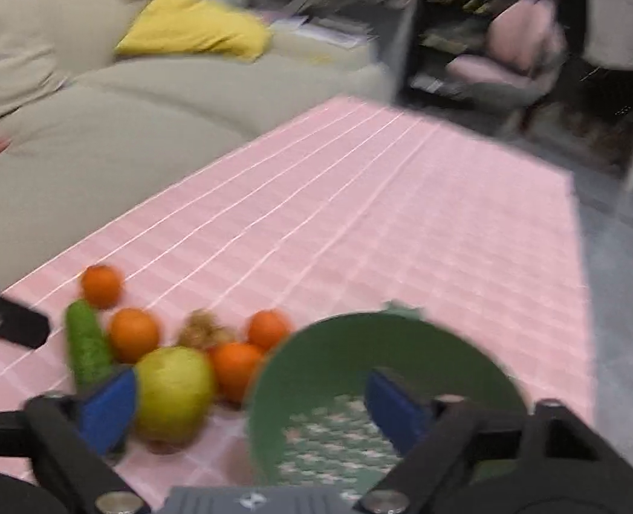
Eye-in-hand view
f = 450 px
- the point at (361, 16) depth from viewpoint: 244.1 centimetres.
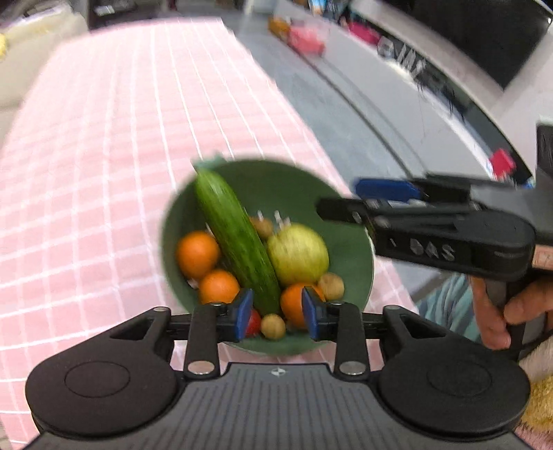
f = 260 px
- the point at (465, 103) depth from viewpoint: 114.6 centimetres.
